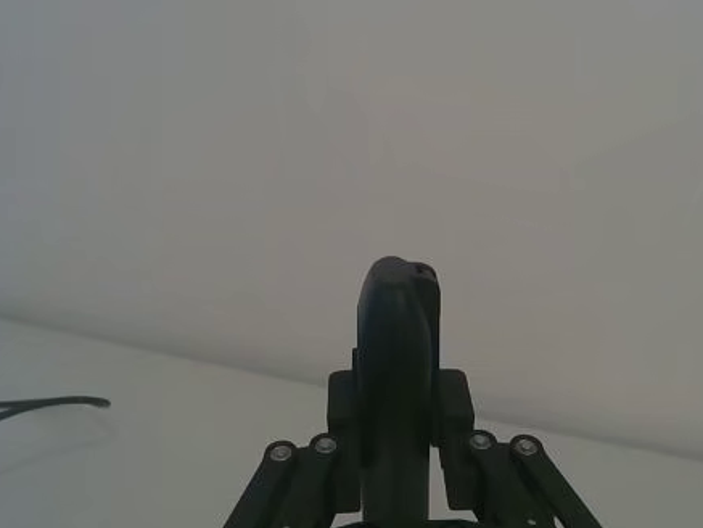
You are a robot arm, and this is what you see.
Can you tell me which is farther away, the spot at pixel column 24, row 472 or the spot at pixel column 501, row 511?
=> spot at pixel column 24, row 472
depth of the spot at pixel column 103, row 334
Use mm. No need to be exact. Number only.
=> 656
Could you work out the distance between the spot at pixel column 24, row 472 and the spot at pixel column 692, row 205 in mm? No need to be exact. Number only.
=> 507
depth from camera for the spot at pixel column 579, row 388
Use mm. No need to be exact. Number only.
=> 515
